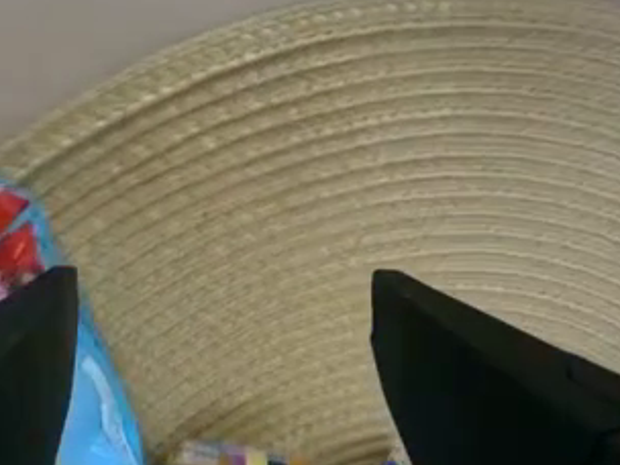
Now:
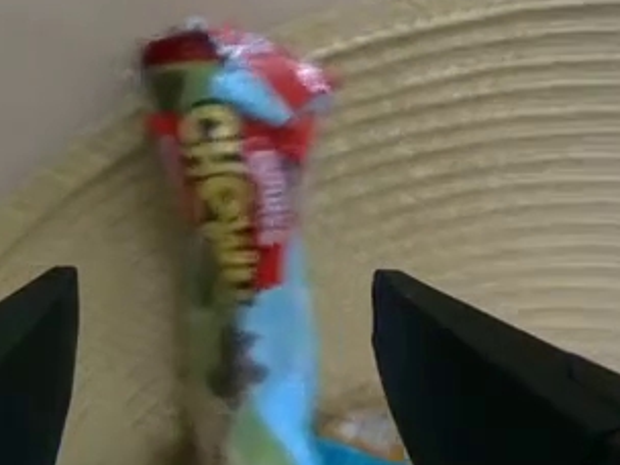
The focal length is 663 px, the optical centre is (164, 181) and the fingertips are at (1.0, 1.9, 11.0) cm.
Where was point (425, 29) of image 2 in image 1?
[136, 111]
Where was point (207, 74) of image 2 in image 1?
out of view
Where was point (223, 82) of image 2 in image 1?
out of view
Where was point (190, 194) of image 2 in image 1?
out of view
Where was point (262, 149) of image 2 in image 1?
out of view
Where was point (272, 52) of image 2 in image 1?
out of view
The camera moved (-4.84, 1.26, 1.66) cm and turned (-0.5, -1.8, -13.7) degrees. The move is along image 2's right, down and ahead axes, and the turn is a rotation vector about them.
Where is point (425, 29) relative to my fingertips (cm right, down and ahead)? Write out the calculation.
Match in image 1: (136, 111)
Lens distortion: small
Corrected for the turn = (136, 111) rotated by (0.5, 1.8, 13.7) degrees = (175, 103)
Parallax in x = 175 − 425 = -250 px
Pixels from centre = 175 − 164 = 11 px
Depth = (focal length × move right − pixels from centre × move ahead) ÷ parallax = (663 × (-4.84) − 11 × 1.66) ÷ (-250) = (-3208.92 − 18.26) ÷ (-250) = -3227.18 ÷ (-250) = 12.9 cm
Right of the camera = (x − centre x) × depth ÷ focal length = (425 − 164) × 12.9 ÷ 663 = 5.1 cm
Down from the camera = (y − centre y) × depth ÷ focal length = (29 − 181) × 12.9 ÷ 663 = -3.0 cm
Offset = (right, down, depth) − fingertips = (5.1, -3.0, 12.9) − (1.0, 1.9, 11.0) = (4.1, -4.9, 1.9) cm
Between the fingers? no
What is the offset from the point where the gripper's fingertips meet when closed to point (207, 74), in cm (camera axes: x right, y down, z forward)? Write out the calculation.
Match in image 1: out of view, so can't triangulate
Depth by eye ≈ 10.9 cm
Right of the camera = (x − centre x) × depth ÷ focal length = (207 − 164) × 10.9 ÷ 663 = 0.7 cm
Down from the camera = (y − centre y) × depth ÷ focal length = (74 − 181) × 10.9 ÷ 663 = -1.8 cm
Offset = (right, down, depth) − fingertips = (0.7, -1.8, 10.9) − (1.0, 1.9, 11.0) = (-0.3, -3.7, -0.1) cm
Between the fingers? no
